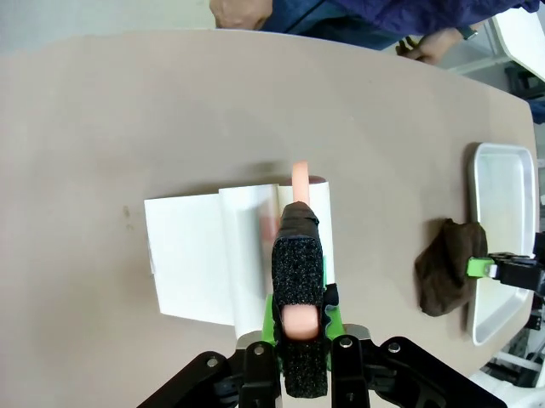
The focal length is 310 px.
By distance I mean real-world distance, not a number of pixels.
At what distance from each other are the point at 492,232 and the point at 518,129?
253 millimetres

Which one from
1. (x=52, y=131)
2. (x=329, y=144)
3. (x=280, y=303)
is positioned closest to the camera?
(x=280, y=303)

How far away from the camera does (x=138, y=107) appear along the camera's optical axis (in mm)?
209

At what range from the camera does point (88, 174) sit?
0.653 feet

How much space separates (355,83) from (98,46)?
0.237 meters

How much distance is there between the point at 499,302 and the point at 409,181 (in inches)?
15.69

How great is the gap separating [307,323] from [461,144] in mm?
386

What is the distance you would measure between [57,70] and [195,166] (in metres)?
0.137

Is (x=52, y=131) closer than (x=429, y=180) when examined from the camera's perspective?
Yes

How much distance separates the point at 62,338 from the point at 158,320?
0.086 m

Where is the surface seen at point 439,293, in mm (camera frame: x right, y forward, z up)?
(219, 337, -105)

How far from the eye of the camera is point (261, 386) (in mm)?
79

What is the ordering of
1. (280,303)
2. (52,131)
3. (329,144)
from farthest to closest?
(329,144) → (52,131) → (280,303)

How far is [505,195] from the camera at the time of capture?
0.442 metres

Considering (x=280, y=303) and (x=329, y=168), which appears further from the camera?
(x=329, y=168)

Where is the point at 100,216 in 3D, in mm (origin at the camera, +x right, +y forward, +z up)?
(-122, 205, -4)

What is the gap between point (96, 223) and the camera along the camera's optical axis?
204 millimetres

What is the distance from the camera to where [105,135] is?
0.658 ft

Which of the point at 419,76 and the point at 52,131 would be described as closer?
the point at 52,131

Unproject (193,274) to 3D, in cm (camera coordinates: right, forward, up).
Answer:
(-5.1, 21.0, -4.5)

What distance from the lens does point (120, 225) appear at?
0.211 m

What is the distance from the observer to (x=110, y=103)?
0.200 m

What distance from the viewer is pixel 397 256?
315 millimetres
